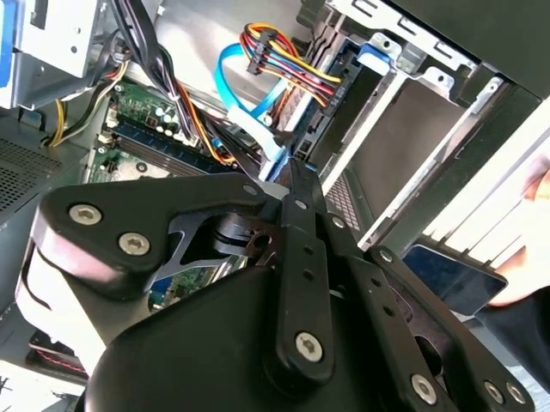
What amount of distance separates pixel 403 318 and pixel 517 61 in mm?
151

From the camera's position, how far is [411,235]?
0.22 meters

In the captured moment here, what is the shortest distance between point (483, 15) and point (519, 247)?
1.285 feet

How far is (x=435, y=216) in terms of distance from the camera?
0.21 meters

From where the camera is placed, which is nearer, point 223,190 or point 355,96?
point 223,190

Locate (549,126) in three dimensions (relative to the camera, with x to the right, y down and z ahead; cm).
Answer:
(29.1, -8.2, 35.5)

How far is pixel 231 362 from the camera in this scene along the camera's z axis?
0.205 ft

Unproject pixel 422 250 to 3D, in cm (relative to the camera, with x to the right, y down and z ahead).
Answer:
(18.6, 5.8, 42.5)

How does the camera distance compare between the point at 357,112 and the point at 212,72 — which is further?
the point at 212,72

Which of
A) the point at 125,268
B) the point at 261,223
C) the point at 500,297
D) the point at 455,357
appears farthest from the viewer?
the point at 500,297

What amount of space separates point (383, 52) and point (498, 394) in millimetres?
158

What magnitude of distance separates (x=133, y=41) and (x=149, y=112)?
4.38 inches

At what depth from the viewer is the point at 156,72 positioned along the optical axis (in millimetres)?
261

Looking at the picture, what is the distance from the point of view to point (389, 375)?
0.221 ft

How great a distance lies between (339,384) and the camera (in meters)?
0.07

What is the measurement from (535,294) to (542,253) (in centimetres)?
8.2

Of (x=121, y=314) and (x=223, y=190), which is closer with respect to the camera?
(x=121, y=314)

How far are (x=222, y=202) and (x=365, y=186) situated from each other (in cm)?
23.3

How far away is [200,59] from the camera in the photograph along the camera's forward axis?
1.080 feet

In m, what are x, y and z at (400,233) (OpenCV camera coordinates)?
(0.080, 0.019, 0.216)

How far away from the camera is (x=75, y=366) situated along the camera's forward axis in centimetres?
31.9

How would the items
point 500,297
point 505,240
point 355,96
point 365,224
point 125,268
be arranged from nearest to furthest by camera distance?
point 125,268 < point 355,96 < point 365,224 < point 505,240 < point 500,297

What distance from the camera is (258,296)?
8.0cm
